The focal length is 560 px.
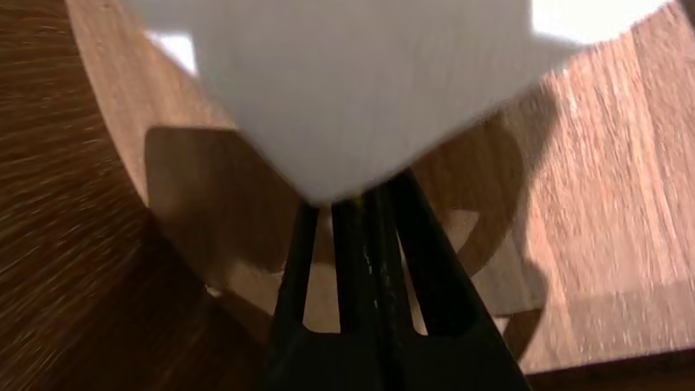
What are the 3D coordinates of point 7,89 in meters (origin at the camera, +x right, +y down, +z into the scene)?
(-0.087, -0.027, 0.134)

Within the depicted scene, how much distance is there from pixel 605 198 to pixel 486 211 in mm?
32

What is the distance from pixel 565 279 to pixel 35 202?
15.0cm

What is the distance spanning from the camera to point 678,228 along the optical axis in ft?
0.54

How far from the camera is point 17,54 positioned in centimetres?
14.0

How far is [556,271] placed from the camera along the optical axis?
0.17 metres

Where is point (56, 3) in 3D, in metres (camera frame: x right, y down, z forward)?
(-0.089, -0.059, 0.160)

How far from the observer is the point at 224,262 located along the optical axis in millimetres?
185

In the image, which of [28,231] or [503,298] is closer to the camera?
[28,231]

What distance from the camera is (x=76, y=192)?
150mm

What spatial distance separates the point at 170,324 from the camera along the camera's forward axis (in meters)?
0.16

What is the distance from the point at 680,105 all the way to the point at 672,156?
0.046 feet

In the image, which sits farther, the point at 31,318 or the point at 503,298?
the point at 503,298

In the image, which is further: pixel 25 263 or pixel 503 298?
pixel 503 298

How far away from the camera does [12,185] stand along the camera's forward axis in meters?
0.13

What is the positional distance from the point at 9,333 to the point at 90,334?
0.074 ft

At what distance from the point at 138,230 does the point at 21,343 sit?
0.06m

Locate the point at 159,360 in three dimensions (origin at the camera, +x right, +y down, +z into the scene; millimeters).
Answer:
(-51, 45, 150)

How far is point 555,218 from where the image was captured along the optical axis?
0.17 meters

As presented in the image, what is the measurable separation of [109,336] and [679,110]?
160mm

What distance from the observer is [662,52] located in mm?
152
